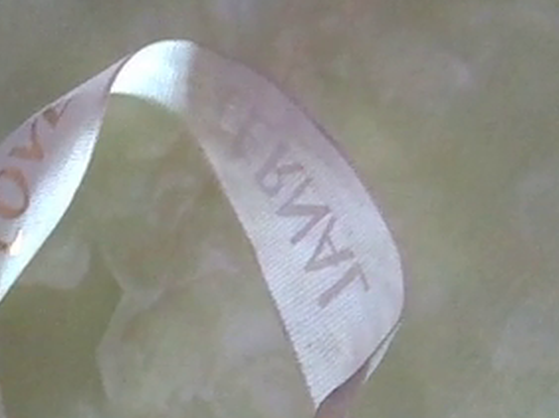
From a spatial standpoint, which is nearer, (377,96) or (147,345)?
(377,96)

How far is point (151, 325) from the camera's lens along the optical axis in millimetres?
170

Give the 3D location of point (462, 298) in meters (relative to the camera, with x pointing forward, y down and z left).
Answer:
(0.155, 0.018, -0.037)

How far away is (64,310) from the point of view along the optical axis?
0.569 feet

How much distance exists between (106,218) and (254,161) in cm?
3.5

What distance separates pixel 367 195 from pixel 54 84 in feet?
0.224

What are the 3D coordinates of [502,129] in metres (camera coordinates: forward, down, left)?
(0.146, -0.015, -0.043)

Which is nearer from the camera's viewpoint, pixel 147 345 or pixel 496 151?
pixel 496 151

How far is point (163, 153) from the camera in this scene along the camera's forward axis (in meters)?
0.160

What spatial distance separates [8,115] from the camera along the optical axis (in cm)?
16.4

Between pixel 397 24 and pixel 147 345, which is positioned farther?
pixel 147 345

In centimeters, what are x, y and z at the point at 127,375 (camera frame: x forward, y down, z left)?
(17.5, 3.7, 3.3)

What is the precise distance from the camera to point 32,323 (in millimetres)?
176

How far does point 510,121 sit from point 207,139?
0.060 meters

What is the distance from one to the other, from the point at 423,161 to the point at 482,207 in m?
0.015

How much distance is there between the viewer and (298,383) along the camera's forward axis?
167mm

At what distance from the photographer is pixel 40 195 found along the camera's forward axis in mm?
166

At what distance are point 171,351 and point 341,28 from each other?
0.257ft

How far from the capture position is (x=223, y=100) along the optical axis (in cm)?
15.4

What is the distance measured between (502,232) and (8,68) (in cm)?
10.6

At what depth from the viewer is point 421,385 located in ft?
0.531
